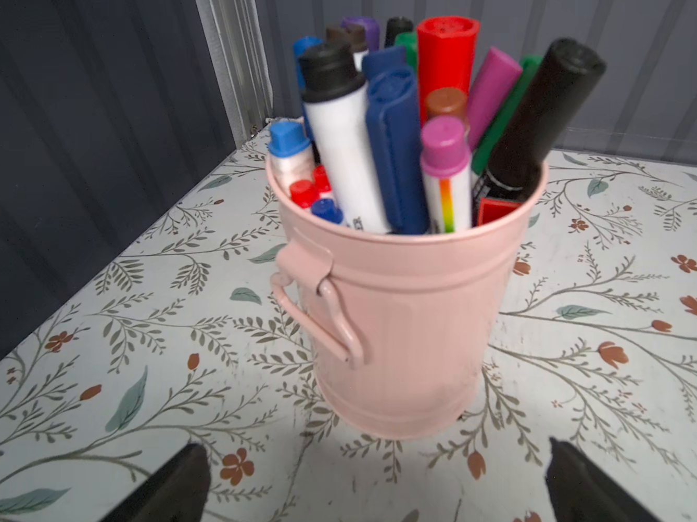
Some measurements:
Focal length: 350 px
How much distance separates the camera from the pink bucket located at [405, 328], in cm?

Roughly 10.7 cm.

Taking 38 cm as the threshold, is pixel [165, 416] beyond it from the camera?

no

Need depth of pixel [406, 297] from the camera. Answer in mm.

It's about 96 mm away.

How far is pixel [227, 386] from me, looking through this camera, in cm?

About 18.7 cm.

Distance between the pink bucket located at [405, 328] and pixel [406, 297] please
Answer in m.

Roughly 0.014 m in a straight line.

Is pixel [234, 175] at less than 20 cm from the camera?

no

